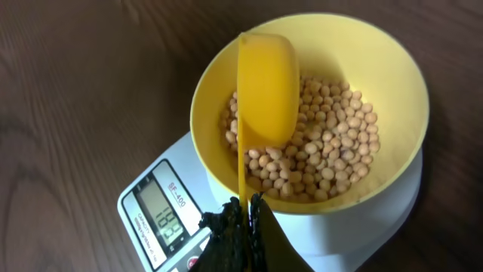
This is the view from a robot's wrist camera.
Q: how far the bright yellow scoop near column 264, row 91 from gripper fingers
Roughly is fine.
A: I estimate 2 in.
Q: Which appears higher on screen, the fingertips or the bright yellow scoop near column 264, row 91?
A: In the image, the bright yellow scoop near column 264, row 91 appears higher than the fingertips.
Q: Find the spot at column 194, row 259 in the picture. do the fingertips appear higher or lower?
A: The fingertips are higher in the picture.
